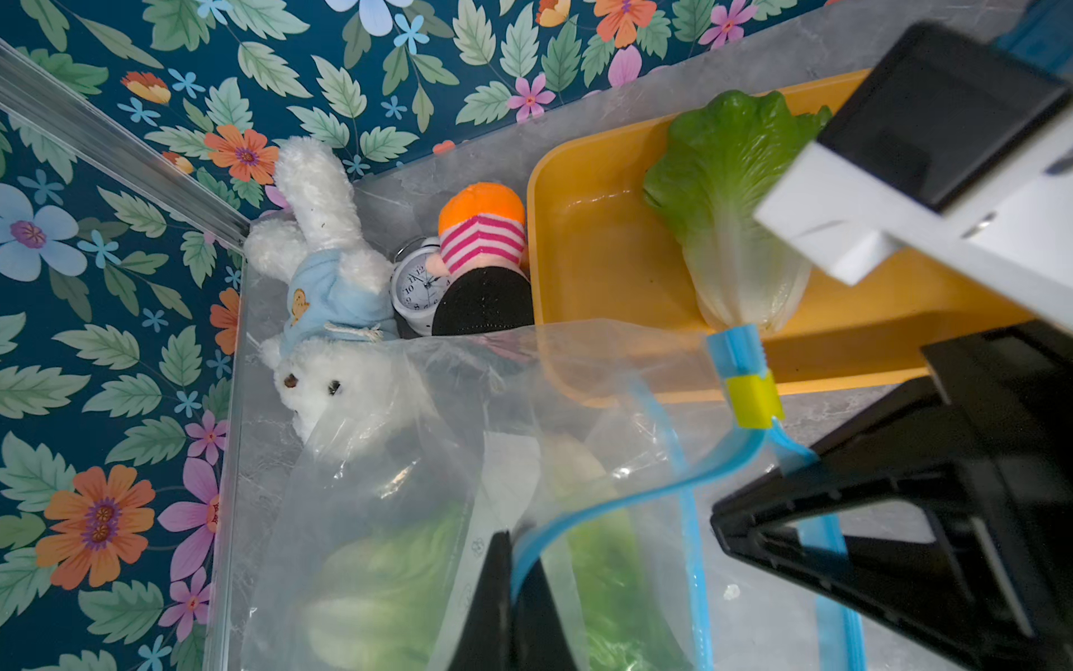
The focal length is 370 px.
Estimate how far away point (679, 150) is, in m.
0.330
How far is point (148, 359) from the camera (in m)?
0.444
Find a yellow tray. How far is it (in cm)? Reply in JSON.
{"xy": [605, 253], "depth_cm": 40.6}
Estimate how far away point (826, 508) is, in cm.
10.8
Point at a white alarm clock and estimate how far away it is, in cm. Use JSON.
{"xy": [419, 289], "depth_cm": 40.3}
